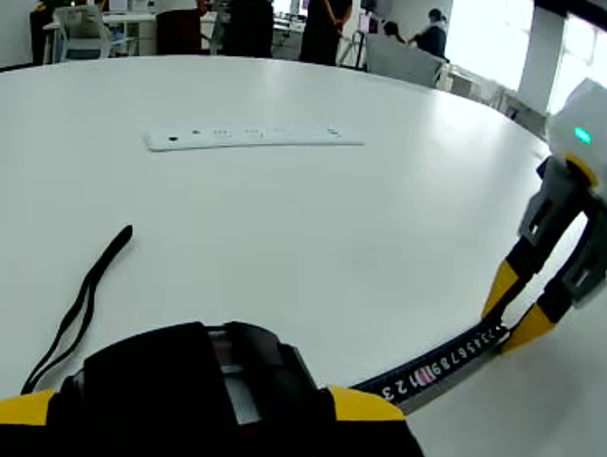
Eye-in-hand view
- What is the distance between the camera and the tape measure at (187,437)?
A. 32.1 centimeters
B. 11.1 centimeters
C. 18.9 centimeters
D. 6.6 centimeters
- D.
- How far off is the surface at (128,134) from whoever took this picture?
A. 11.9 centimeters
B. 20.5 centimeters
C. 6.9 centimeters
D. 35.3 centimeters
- D.
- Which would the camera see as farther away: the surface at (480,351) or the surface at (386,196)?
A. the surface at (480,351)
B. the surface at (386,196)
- B.
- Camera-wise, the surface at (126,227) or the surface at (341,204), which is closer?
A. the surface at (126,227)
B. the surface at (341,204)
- A.
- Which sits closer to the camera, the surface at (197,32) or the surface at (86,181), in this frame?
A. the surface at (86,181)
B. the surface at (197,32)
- A.
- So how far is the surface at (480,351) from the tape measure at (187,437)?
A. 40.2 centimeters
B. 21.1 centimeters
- B.
